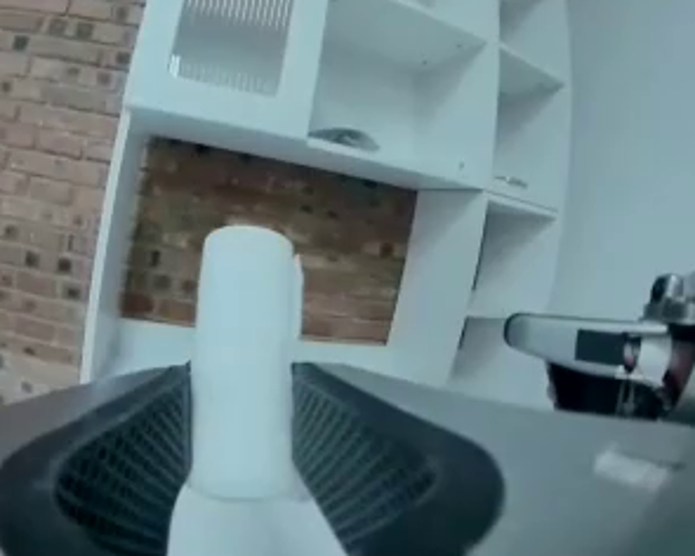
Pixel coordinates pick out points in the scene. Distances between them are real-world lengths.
The straight-line distance between point column 543, row 257 and point column 274, row 74 is 0.772 m.
Of point column 514, row 187 and point column 274, row 74, the one farther from the camera is point column 514, row 187.
Seen from the camera, point column 543, row 257 lies at a depth of 0.904 m.
A string stretched from point column 479, row 137 to point column 300, row 81 would measure 0.423 m.
A straight line from point column 97, row 151 to point column 262, row 481 would be 0.816 m long.
From the viewpoint of this photo, point column 479, row 137 is 0.737 m away.
Point column 300, row 81 lies at roughly 0.504 m from the camera.
From the lens, point column 262, row 481 is about 0.118 m away.
